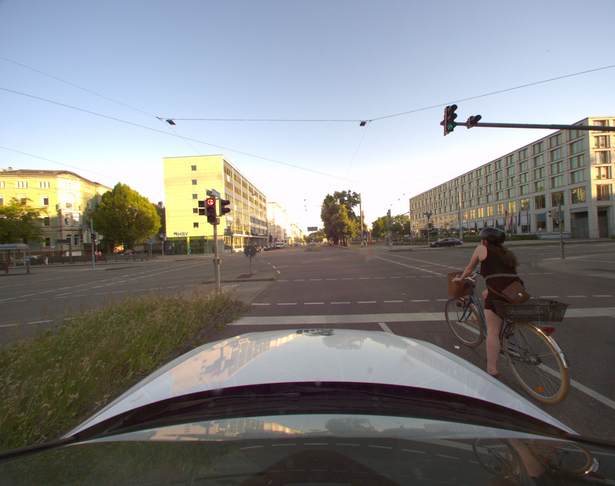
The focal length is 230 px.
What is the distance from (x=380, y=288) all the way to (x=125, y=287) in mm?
11521

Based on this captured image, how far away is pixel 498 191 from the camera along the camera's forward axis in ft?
216

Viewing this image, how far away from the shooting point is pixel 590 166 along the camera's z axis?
43791mm

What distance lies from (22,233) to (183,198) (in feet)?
82.3

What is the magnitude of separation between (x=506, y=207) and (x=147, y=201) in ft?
300

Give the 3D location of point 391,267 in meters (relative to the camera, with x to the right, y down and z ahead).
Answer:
(4.61, 1.48, 13.27)

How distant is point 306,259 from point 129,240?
1841 inches

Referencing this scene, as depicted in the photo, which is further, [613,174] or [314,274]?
[613,174]

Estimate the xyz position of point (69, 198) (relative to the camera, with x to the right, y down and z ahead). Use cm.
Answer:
(-4793, -843, 4554)

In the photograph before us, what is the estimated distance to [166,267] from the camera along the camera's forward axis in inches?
773

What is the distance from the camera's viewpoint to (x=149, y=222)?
49885 millimetres

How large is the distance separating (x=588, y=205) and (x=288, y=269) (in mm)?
63218

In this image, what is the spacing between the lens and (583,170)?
45.1 m

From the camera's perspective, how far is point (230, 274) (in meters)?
11.8

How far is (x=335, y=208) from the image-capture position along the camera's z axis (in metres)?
67.7

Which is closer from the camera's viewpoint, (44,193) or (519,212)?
(44,193)

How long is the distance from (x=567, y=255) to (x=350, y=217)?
4579 cm

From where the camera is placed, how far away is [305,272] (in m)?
12.3

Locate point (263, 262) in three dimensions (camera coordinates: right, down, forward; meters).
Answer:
(-4.12, 1.73, 19.77)

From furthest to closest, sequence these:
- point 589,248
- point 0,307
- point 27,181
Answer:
1. point 27,181
2. point 589,248
3. point 0,307

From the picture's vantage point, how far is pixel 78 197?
152ft

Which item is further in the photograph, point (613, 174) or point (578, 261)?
point (613, 174)

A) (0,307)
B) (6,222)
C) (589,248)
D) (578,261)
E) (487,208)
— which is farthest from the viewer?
(487,208)
